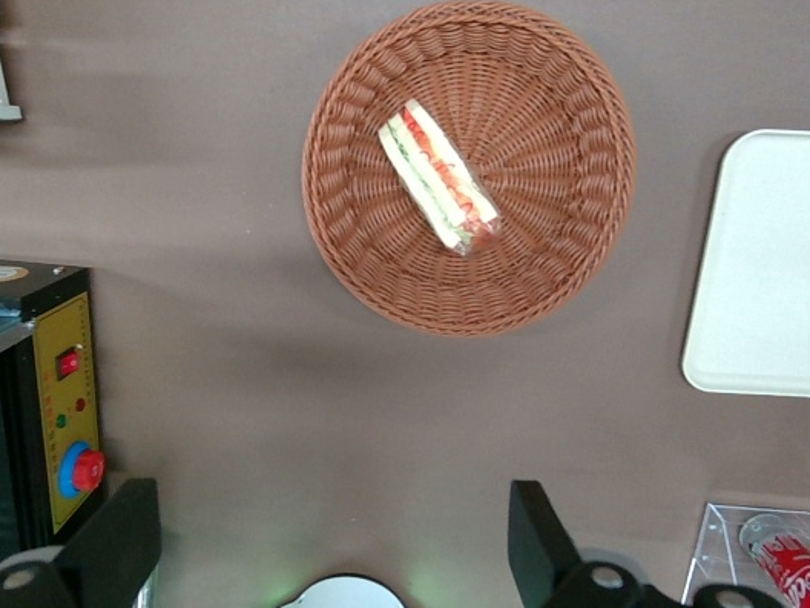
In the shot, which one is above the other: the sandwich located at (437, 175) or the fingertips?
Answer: The sandwich located at (437, 175) appears above the fingertips in the shot.
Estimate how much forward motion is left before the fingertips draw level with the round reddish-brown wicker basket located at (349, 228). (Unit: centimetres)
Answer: The approach depth from the fingertips to the round reddish-brown wicker basket located at (349, 228) is about 42.6 centimetres.
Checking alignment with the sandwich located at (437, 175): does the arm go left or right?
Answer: With the gripper as reference, the sandwich located at (437, 175) sits to the right.
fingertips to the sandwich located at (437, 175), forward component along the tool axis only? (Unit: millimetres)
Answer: For the fingertips to be even with the sandwich located at (437, 175), the arm must advance 345 millimetres.
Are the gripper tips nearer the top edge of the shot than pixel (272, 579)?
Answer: Yes.
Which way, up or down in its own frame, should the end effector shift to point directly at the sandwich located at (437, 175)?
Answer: To aim directly at the sandwich located at (437, 175), the end effector must shift, in its own frame, up.
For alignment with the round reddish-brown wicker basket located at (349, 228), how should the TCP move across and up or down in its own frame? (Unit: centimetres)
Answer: To line the gripper up with the round reddish-brown wicker basket located at (349, 228) in its own frame, it should move 1.8 centimetres left and 5.0 centimetres up.
